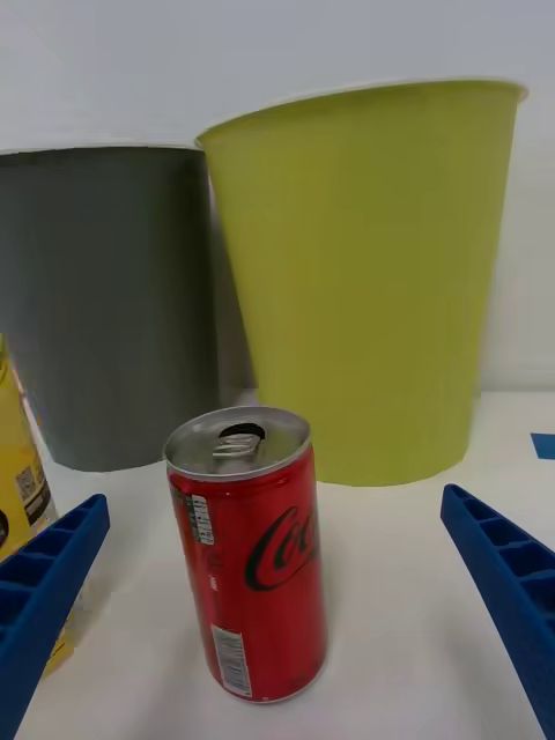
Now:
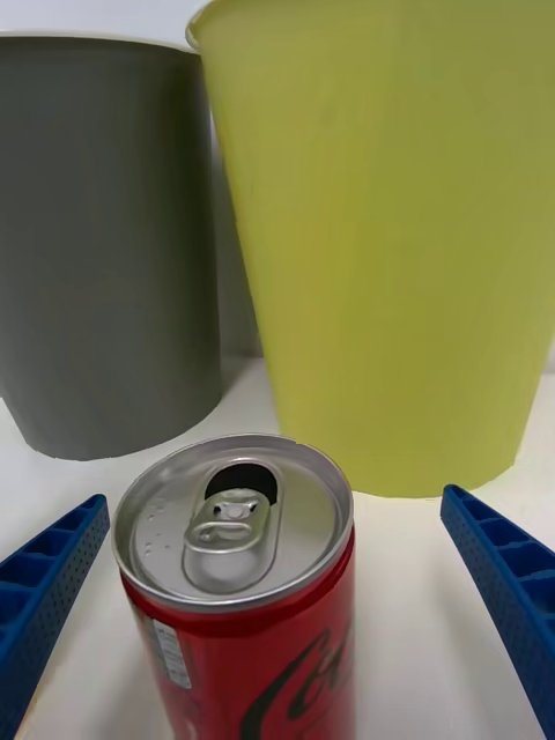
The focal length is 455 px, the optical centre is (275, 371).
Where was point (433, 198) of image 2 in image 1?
[372, 253]
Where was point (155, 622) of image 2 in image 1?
[193, 496]
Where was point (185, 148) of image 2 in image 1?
[193, 218]
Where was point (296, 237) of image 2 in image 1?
[278, 282]
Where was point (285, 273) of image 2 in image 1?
[270, 309]
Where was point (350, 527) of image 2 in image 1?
[308, 442]
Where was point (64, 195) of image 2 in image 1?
[103, 255]
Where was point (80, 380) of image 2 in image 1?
[107, 400]
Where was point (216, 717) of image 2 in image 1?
[229, 564]
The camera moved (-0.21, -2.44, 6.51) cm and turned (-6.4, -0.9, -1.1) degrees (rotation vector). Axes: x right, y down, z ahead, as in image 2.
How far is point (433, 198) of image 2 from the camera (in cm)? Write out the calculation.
Same point in image 1: (372, 253)
Lens distortion: small
Corrected for the turn = (372, 253) rotated by (6.4, 0.9, 1.1) degrees = (386, 198)
Parallax in x = 386 - 433 = -47 px
Pixels from centre = 386 - 275 = 111 px
Depth = (focal length × move right - pixels from centre × move ahead) / parallax = (455 × (-0.21) - 111 × 6.51) / (-47) = (-95.55 - 722.61) / (-47) = -818.16 / (-47) = 17.4 cm
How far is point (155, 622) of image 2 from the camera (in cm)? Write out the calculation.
Same point in image 1: (193, 496)
Lens distortion: small
Corrected for the turn = (193, 496) rotated by (6.4, 0.9, 1.1) degrees = (200, 441)
Parallax in y = 441 - 622 = -181 px
Pixels from centre = 441 - 371 = 70 px
Depth = (focal length × move down - pixels from centre × move ahead) / parallax = (455 × (-2.44) - 70 × 6.51) / (-181) = (-1110.2 - 455.7) / (-181) = -1565.9 / (-181) = 8.7 cm
